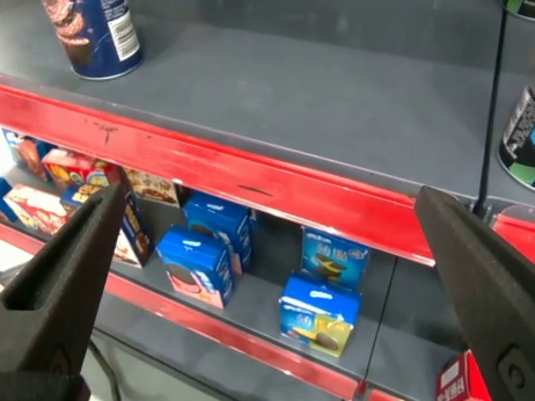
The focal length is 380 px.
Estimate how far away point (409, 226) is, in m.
0.241
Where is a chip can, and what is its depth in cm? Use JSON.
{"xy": [92, 22], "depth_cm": 29.2}
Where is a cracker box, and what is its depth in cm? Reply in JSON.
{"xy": [195, 255], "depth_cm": 53.6}
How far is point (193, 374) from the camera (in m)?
0.848
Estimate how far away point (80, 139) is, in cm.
32.4
